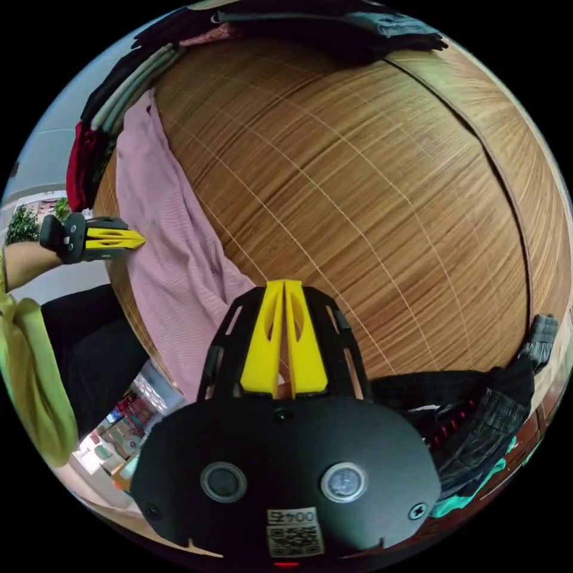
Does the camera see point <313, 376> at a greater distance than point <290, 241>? No.
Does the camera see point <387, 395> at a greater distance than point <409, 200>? Yes.
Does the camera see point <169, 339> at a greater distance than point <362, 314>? Yes.
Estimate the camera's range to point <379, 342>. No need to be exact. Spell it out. Twenty-one centimetres.
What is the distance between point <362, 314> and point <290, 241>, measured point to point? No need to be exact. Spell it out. Thirteen centimetres.
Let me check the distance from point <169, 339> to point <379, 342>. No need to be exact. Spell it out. Thirty-eight centimetres.
